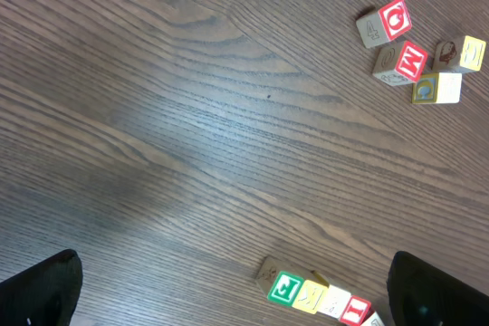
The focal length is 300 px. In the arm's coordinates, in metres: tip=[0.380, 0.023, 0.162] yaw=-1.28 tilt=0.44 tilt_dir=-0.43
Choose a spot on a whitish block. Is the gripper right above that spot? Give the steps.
Whitish block: at (438, 86)
Spot straight below the gripper: (171, 178)
Error right in the image ≈ 0.260 m
Error up in the image ≈ 0.086 m
Image right, in the arm's axes = (cos(yaw), sin(yaw)) = (cos(-1.28), sin(-1.28)) = (0.287, -0.958)
Image up, in the arm's axes = (-sin(yaw), cos(yaw)) = (0.958, 0.287)
Move = error right · image right + error up · image up = 0.260 · (0.287, -0.958) + 0.086 · (0.958, 0.287) = (0.157, -0.224) m
Goal = tip + move = (0.380, 0.023) + (0.157, -0.224) = (0.537, -0.201) m
Length of the move = √(0.157² + (-0.224)²) = 0.274 m
Lined up (within 0.02 m)? 0.274 ≥ 0.02, so no
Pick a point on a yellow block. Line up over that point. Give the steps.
Yellow block: at (311, 294)
Spot straight below the gripper: (171, 178)
Error right in the image ≈ 0.128 m
Error up in the image ≈ -0.114 m
Image right, in the arm's axes = (cos(yaw), sin(yaw)) = (cos(-1.28), sin(-1.28)) = (0.287, -0.958)
Image up, in the arm's axes = (-sin(yaw), cos(yaw)) = (0.958, 0.287)
Move = error right · image right + error up · image up = 0.128 · (0.287, -0.958) + (-0.114) · (0.958, 0.287) = (-0.072, -0.155) m
Goal = tip + move = (0.380, 0.023) + (-0.072, -0.155) = (0.308, -0.132) m
Length of the move = √((-0.072)² + (-0.155)²) = 0.171 m
Lined up to begin with (within 0.02 m)? 0.171 ≥ 0.02, so no
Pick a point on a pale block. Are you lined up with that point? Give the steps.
Pale block: at (386, 23)
Spot straight below the gripper: (171, 178)
Error right in the image ≈ 0.189 m
Error up in the image ≈ 0.139 m
Image right, in the arm's axes = (cos(yaw), sin(yaw)) = (cos(-1.28), sin(-1.28)) = (0.287, -0.958)
Image up, in the arm's axes = (-sin(yaw), cos(yaw)) = (0.958, 0.287)
Move = error right · image right + error up · image up = 0.189 · (0.287, -0.958) + 0.139 · (0.958, 0.287) = (0.187, -0.141) m
Goal = tip + move = (0.380, 0.023) + (0.187, -0.141) = (0.567, -0.118) m
Length of the move = √(0.187² + (-0.141)²) = 0.234 m
Lined up (within 0.02 m)? 0.234 ≥ 0.02, so no
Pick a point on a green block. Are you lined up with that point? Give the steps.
Green block: at (287, 285)
Spot straight below the gripper: (171, 178)
Error right in the image ≈ 0.100 m
Error up in the image ≈ -0.101 m
Image right, in the arm's axes = (cos(yaw), sin(yaw)) = (cos(-1.28), sin(-1.28)) = (0.287, -0.958)
Image up, in the arm's axes = (-sin(yaw), cos(yaw)) = (0.958, 0.287)
Move = error right · image right + error up · image up = 0.100 · (0.287, -0.958) + (-0.101) · (0.958, 0.287) = (-0.068, -0.125) m
Goal = tip + move = (0.380, 0.023) + (-0.068, -0.125) = (0.312, -0.102) m
Length of the move = √((-0.068)² + (-0.125)²) = 0.142 m
Lined up (within 0.02 m)? 0.142 ≥ 0.02, so no
